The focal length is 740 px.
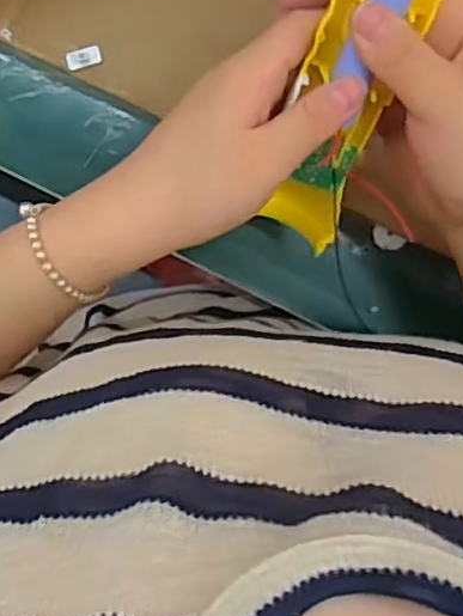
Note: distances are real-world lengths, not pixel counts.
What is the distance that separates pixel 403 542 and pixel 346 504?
0.061 ft

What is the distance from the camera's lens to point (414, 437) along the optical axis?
0.263m

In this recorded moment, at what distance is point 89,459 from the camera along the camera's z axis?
0.800 feet

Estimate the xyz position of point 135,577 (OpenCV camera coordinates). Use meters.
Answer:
(-0.027, 0.072, 0.204)

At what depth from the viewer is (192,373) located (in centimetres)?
27.3

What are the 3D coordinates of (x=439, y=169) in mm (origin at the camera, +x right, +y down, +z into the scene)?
(85, -59, 314)

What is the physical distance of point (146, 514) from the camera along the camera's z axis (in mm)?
217

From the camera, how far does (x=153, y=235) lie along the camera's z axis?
0.314m

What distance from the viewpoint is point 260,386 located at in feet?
0.886

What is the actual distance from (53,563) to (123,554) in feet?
0.067

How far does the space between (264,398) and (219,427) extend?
0.077ft

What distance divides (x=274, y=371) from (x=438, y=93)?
128 millimetres

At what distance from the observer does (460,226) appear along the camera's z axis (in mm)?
343

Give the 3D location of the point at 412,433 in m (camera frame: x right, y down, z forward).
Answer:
(0.060, 0.041, 0.264)

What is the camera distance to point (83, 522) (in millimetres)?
221

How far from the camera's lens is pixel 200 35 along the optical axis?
1.383 feet
